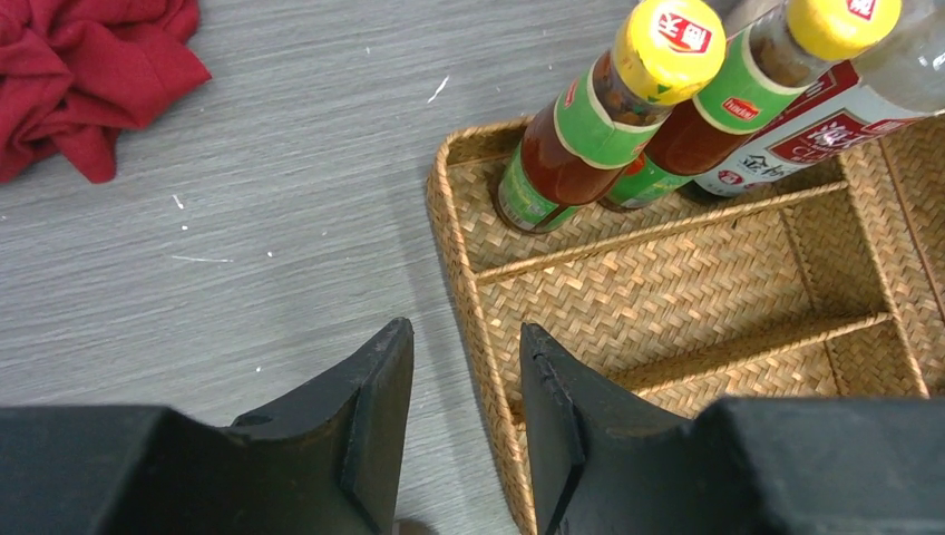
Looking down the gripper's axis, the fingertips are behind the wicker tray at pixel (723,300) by 12.0 cm.
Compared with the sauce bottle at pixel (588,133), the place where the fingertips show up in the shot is lower.
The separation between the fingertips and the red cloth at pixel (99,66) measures 27.3 cm.
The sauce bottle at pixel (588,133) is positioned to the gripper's right.
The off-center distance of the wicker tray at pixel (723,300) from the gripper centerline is 18.1 cm to the right.
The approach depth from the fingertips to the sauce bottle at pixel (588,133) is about 7.8 cm.
